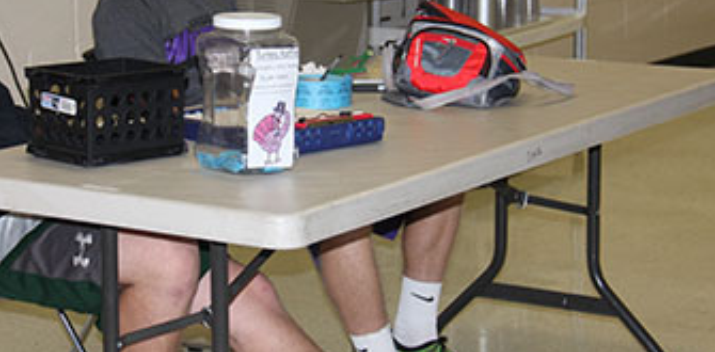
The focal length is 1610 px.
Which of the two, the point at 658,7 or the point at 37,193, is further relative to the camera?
the point at 658,7

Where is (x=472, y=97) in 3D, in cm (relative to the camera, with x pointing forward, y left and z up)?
(269, -19, 13)

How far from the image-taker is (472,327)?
3.73 metres

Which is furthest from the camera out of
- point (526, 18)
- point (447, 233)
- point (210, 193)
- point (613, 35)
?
point (613, 35)

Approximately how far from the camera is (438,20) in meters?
2.80

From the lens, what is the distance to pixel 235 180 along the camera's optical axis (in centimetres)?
213

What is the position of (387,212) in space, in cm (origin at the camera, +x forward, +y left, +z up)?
(211, -4, -5)

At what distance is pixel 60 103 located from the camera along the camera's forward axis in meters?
2.19

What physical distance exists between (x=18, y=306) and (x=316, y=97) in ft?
5.36

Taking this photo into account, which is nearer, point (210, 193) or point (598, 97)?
point (210, 193)

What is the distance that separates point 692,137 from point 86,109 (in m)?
3.99

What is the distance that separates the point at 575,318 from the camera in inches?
150

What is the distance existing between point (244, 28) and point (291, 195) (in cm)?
29

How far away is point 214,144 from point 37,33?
208 cm

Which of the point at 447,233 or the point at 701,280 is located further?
the point at 701,280

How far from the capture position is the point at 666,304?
3.90 m

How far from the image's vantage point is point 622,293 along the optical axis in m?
3.99

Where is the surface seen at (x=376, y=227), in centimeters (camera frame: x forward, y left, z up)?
(302, -4, -10)

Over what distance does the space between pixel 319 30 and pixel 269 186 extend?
2.46 meters

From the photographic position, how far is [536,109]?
8.79 ft

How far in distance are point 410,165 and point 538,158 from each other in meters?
0.30

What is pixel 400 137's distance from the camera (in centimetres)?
245

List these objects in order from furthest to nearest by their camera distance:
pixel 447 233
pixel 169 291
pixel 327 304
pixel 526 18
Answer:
pixel 526 18 → pixel 327 304 → pixel 447 233 → pixel 169 291
